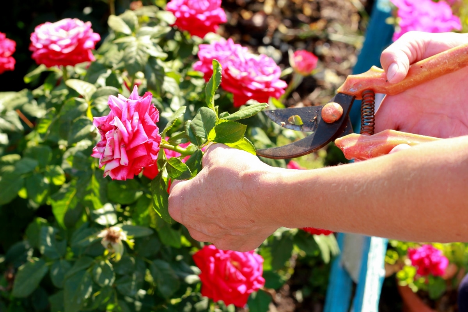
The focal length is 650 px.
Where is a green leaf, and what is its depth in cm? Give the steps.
Location: (160, 197)
Opposite edges: (157, 173), (166, 222)
Size in pixels = √((166 − 157)² + (222 − 173)²) = 50 px
Physical size ≈ 3.9 cm
Distance from the camera = focal length × physical size / size in pixels = 650 × 3.9 / 50 = 50.7 cm
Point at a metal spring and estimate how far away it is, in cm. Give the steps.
Location: (367, 112)
Opposite edges: (367, 135), (368, 89)
Size in pixels = √((368 − 367)² + (135 − 89)²) = 46 px
Physical size ≈ 3.9 cm
Distance from the camera = focal length × physical size / size in pixels = 650 × 3.9 / 46 = 55.1 cm
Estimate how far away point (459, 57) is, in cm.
54.9
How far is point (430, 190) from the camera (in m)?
0.399
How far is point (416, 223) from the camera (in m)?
0.409
